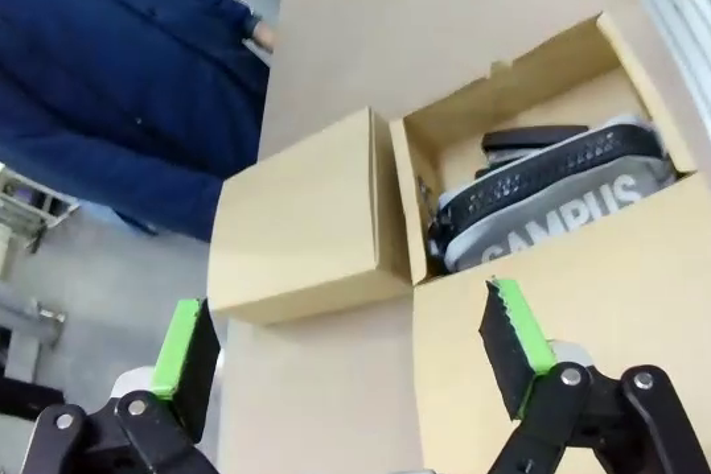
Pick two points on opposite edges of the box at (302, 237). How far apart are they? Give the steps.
Real span: about 18.8 cm
Endpoints: (286, 149), (317, 313)
Span in pixels = sqrt((317 - 286)^2 + (313 - 149)^2) = 167 px
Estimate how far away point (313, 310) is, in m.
0.526
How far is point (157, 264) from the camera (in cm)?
216.3
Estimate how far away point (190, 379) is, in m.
0.110
